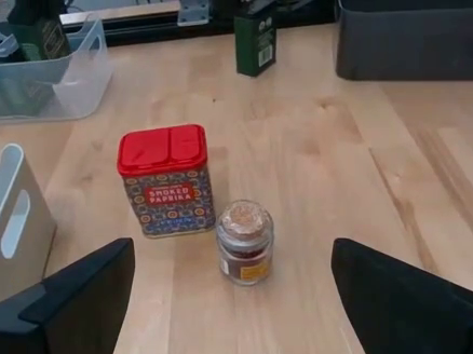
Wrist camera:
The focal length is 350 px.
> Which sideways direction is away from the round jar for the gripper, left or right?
left
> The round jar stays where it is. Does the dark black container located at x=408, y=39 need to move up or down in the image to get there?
down
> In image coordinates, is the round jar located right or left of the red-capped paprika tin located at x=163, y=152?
right
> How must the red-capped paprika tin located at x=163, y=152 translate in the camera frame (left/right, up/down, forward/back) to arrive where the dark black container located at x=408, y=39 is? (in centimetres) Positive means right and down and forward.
[25.5, -14.2, 13.0]
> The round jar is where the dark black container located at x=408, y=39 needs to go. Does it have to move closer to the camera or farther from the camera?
closer
